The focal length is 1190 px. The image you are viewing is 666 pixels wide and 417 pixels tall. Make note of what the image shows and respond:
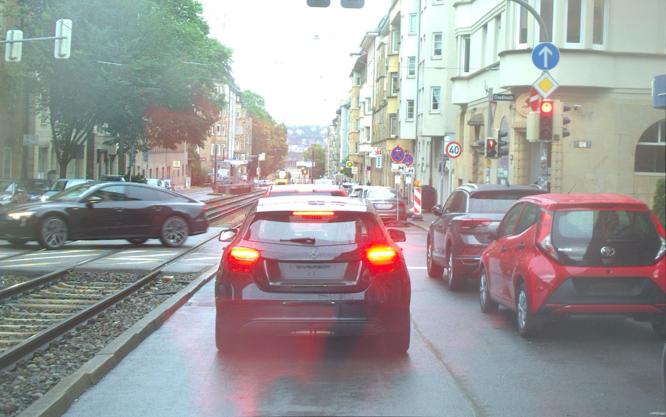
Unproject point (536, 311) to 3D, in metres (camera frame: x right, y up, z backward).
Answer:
(2.06, -1.06, -11.91)

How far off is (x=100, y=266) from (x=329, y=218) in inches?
409

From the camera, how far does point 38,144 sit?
70053 millimetres

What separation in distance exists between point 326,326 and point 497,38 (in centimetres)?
3844

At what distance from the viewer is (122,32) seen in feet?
194

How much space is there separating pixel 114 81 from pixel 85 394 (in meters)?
49.5

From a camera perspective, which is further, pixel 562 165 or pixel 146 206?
pixel 562 165

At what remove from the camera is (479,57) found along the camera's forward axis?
166 ft

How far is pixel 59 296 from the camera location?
662 inches

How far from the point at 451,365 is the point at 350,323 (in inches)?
37.6

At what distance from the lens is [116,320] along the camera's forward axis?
13.6 m

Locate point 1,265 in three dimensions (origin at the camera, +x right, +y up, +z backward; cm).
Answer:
(-551, -102, -1994)

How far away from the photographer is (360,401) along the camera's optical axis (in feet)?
28.1

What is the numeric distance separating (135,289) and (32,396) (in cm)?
988

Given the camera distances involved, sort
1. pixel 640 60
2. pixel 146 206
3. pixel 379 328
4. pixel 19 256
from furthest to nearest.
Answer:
1. pixel 640 60
2. pixel 146 206
3. pixel 19 256
4. pixel 379 328

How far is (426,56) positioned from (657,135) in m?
34.2

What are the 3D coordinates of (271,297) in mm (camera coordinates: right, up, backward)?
(-517, -810, -10346)

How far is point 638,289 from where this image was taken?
11.8 m

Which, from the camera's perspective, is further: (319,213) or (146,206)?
(146,206)

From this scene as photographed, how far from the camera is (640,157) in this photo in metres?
37.0

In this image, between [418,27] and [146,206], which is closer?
[146,206]

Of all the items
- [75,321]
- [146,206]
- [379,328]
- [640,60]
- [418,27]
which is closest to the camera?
[379,328]

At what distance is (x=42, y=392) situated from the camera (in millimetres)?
8764
